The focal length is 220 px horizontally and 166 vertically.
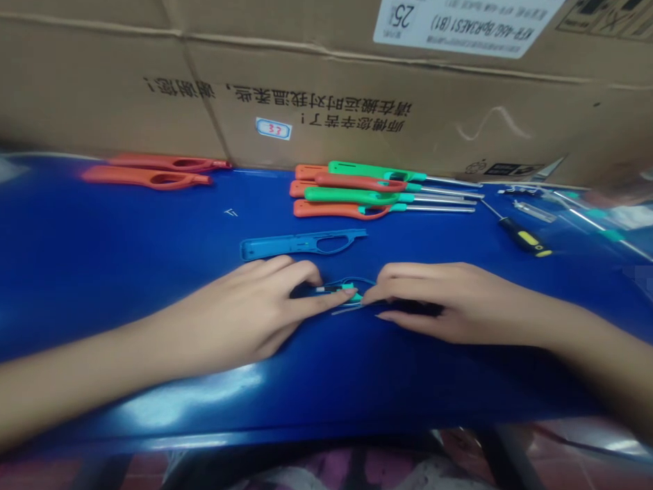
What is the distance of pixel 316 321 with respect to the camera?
20.2cm

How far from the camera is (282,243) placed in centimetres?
26.5

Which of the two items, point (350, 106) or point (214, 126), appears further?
point (214, 126)

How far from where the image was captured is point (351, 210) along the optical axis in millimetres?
292

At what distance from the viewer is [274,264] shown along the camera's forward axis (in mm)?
194

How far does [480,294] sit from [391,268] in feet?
0.226

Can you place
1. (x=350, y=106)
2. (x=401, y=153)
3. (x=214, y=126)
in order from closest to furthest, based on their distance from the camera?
(x=350, y=106), (x=214, y=126), (x=401, y=153)

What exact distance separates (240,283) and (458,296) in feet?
0.544

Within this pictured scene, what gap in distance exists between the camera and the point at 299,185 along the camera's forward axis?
0.312m

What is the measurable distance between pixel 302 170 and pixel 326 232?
0.143m

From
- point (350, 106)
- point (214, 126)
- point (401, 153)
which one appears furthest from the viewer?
point (401, 153)

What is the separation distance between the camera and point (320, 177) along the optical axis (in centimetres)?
29.0

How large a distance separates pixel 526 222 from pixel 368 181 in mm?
401

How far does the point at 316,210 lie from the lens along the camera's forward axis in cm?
28.9

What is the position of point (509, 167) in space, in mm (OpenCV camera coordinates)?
(302, -168, 366)

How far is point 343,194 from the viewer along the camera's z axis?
11.22 inches

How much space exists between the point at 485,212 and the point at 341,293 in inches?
11.45

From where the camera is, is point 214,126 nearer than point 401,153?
Yes

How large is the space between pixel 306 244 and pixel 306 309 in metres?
0.114

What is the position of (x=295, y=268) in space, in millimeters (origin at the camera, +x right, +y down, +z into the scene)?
(-26, 26, 184)

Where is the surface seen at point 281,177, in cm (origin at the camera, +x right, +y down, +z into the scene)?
(-6.8, -13.4, 33.6)

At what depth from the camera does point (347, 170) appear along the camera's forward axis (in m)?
0.323
